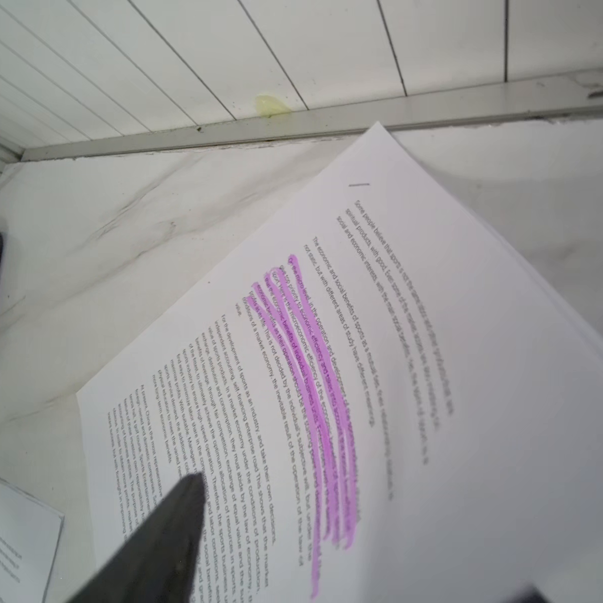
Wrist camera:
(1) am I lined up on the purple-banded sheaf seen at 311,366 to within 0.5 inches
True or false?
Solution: False.
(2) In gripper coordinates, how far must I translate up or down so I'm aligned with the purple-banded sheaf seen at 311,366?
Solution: 0.9 inches down.
